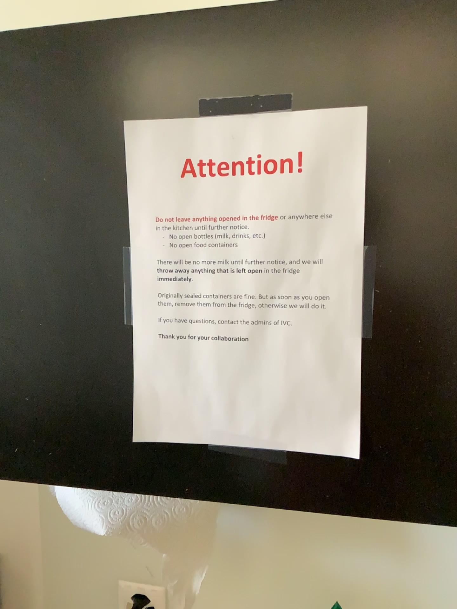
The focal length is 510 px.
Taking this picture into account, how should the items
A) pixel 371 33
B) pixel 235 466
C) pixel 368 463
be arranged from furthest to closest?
pixel 235 466 > pixel 368 463 > pixel 371 33

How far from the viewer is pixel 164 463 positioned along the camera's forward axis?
1.61 feet

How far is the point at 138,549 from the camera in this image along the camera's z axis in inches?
33.7

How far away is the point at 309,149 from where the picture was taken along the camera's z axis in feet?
1.41

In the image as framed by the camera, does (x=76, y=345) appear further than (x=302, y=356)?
Yes

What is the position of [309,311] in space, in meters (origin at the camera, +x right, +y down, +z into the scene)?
(0.07, 0.01, 0.44)

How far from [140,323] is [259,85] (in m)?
0.24

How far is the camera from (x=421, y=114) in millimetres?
408

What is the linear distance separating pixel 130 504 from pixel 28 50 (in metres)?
0.56

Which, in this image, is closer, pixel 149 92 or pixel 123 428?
pixel 149 92

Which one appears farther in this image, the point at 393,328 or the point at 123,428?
the point at 123,428

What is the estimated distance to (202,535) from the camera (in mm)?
704

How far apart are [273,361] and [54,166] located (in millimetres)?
275

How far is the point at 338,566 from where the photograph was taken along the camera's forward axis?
824mm

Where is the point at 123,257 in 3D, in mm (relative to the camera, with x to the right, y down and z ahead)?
(-97, -38, 475)

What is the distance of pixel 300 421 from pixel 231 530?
488 mm

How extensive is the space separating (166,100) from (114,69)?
57mm

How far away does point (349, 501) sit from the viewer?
18.1 inches

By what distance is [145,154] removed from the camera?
458 mm

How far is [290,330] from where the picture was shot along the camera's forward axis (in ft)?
1.48

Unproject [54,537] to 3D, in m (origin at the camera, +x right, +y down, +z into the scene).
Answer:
(-0.32, 0.44, 0.94)

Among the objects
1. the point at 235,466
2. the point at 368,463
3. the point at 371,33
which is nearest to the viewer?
the point at 371,33

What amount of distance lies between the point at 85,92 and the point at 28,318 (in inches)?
8.8
